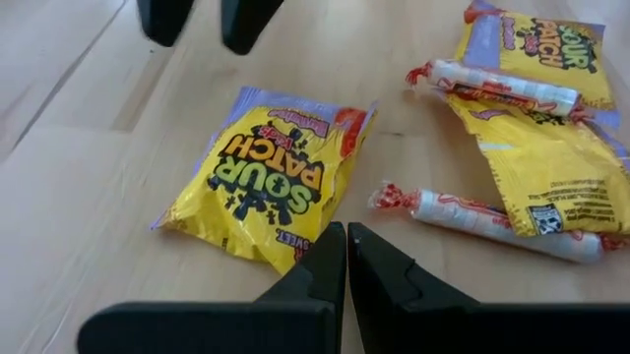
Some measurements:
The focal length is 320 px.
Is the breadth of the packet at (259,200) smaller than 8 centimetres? Yes.
